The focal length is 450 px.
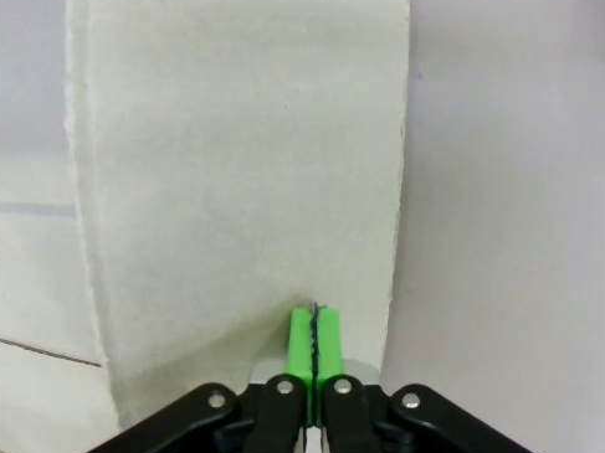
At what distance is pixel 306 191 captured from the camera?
0.466 feet

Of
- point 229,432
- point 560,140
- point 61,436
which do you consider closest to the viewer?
point 229,432

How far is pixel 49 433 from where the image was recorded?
0.263 meters

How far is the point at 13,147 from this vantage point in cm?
20.0

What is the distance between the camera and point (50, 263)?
21.9cm

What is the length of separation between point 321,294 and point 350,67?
0.078 m

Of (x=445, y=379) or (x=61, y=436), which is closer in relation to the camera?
(x=445, y=379)

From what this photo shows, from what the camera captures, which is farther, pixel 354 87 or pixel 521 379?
pixel 521 379

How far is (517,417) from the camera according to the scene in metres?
0.226

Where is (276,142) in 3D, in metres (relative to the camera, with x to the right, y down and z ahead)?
(-0.008, -0.025, 0.131)

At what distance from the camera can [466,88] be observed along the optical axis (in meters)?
0.177

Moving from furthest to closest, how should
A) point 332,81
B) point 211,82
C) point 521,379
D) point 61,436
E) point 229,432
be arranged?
point 61,436 → point 521,379 → point 332,81 → point 211,82 → point 229,432

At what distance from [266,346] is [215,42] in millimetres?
96

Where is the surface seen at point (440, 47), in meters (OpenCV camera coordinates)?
(0.058, -0.074, 0.173)

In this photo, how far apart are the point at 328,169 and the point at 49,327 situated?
196 mm

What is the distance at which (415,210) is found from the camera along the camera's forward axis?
0.195 meters

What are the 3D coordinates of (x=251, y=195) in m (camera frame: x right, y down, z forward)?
(-0.015, -0.009, 0.130)

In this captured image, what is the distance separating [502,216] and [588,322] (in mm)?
84

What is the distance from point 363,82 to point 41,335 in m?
0.229

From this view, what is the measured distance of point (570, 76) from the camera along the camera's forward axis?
0.170m

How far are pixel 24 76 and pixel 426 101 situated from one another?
0.194 metres

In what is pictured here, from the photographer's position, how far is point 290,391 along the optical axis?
3.98 inches
